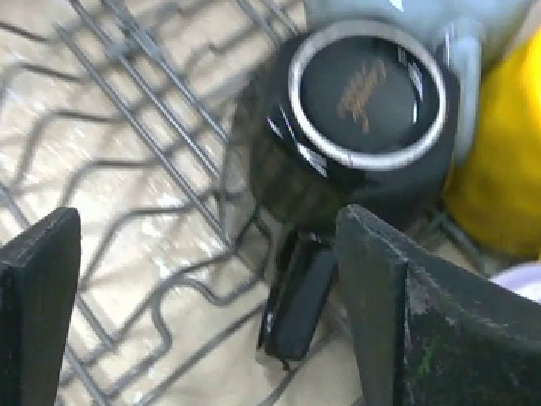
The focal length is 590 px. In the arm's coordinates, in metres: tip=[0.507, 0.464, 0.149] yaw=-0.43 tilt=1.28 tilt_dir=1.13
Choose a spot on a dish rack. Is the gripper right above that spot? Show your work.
Dish rack: at (67, 86)
Where the gripper would land: (199, 297)
Offset right in the picture ≈ -0.068 m
Offset up in the picture ≈ 0.106 m
Picture right, in the arm's axes = (cos(yaw), sin(yaw)) = (cos(-0.43), sin(-0.43)) = (0.909, -0.417)
Picture up, in the arm's axes = (-sin(yaw), cos(yaw)) = (0.417, 0.909)
Move = offset right * picture right + offset up * picture up = -0.068 * (0.909, -0.417) + 0.106 * (0.417, 0.909) = (-0.018, 0.125) m
New position = tip + move = (0.507, 0.464) + (-0.018, 0.125) = (0.489, 0.589) m
Distance to move = sqrt((-0.018)^2 + 0.125^2) = 0.126 m
Lined up (within 0.02 m)? 0.126 >= 0.02, so no
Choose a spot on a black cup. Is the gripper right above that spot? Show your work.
Black cup: at (344, 119)
Where the gripper would land: (199, 297)
Offset right in the picture ≈ 0.040 m
Offset up in the picture ≈ 0.033 m
Picture right, in the arm's axes = (cos(yaw), sin(yaw)) = (cos(-0.43), sin(-0.43)) = (0.909, -0.417)
Picture up, in the arm's axes = (-sin(yaw), cos(yaw)) = (0.417, 0.909)
Move = offset right * picture right + offset up * picture up = 0.040 * (0.909, -0.417) + 0.033 * (0.417, 0.909) = (0.050, 0.013) m
New position = tip + move = (0.507, 0.464) + (0.050, 0.013) = (0.557, 0.477) m
Distance to move = sqrt(0.050^2 + 0.013^2) = 0.052 m
Lined up (within 0.02 m)? 0.052 >= 0.02, so no
